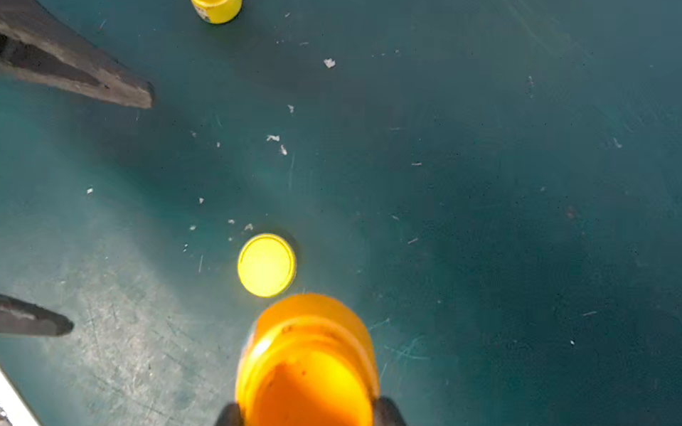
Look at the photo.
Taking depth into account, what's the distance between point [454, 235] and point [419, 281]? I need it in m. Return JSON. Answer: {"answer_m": 0.033}
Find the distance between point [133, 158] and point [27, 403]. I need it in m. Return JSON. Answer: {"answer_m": 0.146}
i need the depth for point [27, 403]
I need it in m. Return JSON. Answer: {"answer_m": 0.271}
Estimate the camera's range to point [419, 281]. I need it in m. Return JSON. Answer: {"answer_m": 0.290}
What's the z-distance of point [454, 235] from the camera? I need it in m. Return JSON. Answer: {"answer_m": 0.295}
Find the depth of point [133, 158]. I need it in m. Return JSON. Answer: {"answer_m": 0.297}
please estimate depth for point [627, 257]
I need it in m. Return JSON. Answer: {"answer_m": 0.297}
